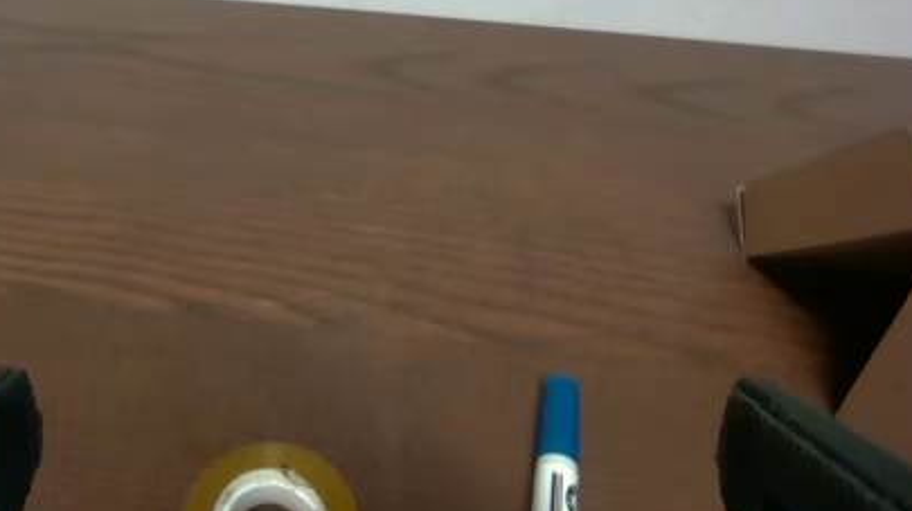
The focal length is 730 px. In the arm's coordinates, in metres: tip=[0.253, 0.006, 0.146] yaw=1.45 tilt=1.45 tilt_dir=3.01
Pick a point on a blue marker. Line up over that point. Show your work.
Blue marker: at (559, 413)
Spot straight below the gripper: below the image
Error right in the image ≈ 0.078 m
Error up in the image ≈ 0.113 m
Image right, in the arm's axes = (cos(yaw), sin(yaw)) = (cos(1.45), sin(1.45)) = (0.121, 0.993)
Image up, in the arm's axes = (-sin(yaw), cos(yaw)) = (-0.993, 0.121)
Move = error right × image right + error up × image up = 0.078 × (0.121, 0.993) + 0.113 × (-0.993, 0.121) = (-0.103, 0.091) m
Goal = tip + move = (0.253, 0.006) + (-0.103, 0.091) = (0.150, 0.097) m
Length of the move = √((-0.103)² + 0.091²) = 0.137 m
Lined up already (within 0.02 m)? 0.137 ≥ 0.02, so no
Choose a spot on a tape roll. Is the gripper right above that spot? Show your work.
Tape roll: at (269, 471)
Spot straight below the gripper: below the image
Error right in the image ≈ -0.026 m
Error up in the image ≈ 0.082 m
Image right, in the arm's axes = (cos(yaw), sin(yaw)) = (cos(1.45), sin(1.45)) = (0.121, 0.993)
Image up, in the arm's axes = (-sin(yaw), cos(yaw)) = (-0.993, 0.121)
Move = error right × image right + error up × image up = -0.026 × (0.121, 0.993) + 0.082 × (-0.993, 0.121) = (-0.085, -0.016) m
Goal = tip + move = (0.253, 0.006) + (-0.085, -0.016) = (0.168, -0.010) m
Length of the move = √((-0.085)² + (-0.016)²) = 0.086 m
Lined up (within 0.02 m)? 0.086 ≥ 0.02, so no
